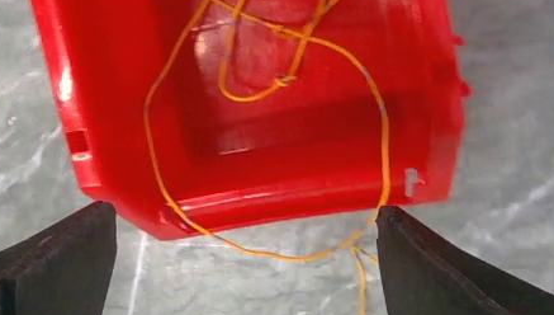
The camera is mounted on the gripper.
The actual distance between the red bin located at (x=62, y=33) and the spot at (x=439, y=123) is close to 12 centimeters.
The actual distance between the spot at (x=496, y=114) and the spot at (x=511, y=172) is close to 3 centimeters.
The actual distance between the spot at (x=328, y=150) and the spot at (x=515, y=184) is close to 8 centimeters.
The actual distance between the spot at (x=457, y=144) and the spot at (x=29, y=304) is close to 13 centimeters.
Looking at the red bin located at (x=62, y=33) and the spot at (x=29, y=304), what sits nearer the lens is the spot at (x=29, y=304).
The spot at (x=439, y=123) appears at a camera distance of 16 centimeters.
